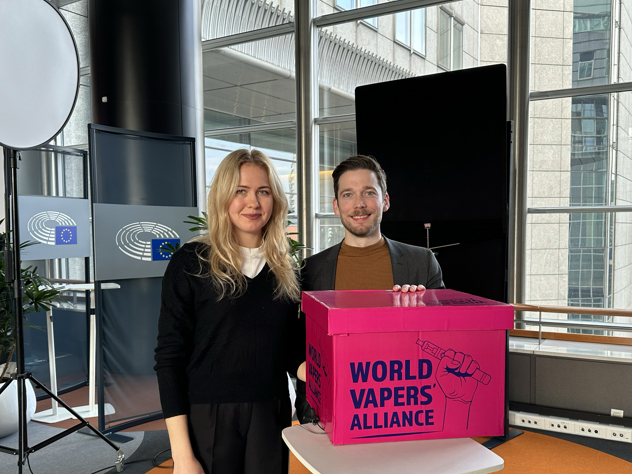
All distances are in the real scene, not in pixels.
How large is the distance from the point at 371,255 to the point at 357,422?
0.80 meters

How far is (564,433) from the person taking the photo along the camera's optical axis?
3.69 m

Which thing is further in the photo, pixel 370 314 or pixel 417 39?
pixel 417 39

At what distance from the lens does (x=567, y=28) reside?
453 cm

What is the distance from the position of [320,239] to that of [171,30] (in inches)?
91.4

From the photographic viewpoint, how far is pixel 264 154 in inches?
60.9

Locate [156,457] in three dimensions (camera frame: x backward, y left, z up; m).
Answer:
(-3.34, 0.95, -1.31)

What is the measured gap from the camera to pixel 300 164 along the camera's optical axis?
5.72 meters

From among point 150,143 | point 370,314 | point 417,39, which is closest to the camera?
point 370,314

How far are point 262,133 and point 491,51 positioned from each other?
2.36m

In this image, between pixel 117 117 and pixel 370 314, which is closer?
pixel 370 314

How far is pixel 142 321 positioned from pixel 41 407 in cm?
124

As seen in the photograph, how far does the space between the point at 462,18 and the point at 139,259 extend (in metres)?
3.36

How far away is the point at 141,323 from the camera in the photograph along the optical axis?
13.1 ft

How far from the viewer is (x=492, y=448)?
11.2 ft

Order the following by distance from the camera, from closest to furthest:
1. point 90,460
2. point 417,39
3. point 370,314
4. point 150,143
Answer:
point 370,314
point 90,460
point 150,143
point 417,39

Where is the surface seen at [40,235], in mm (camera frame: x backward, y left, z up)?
(-4214, 2007, 6)

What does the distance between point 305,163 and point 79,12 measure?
11.5 feet

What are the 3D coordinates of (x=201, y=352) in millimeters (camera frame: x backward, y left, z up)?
(-1453, 293, -296)

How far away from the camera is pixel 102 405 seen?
368 centimetres

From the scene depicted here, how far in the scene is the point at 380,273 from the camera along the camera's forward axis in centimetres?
183

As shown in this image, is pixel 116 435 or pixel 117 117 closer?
pixel 116 435

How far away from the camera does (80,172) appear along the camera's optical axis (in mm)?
5529
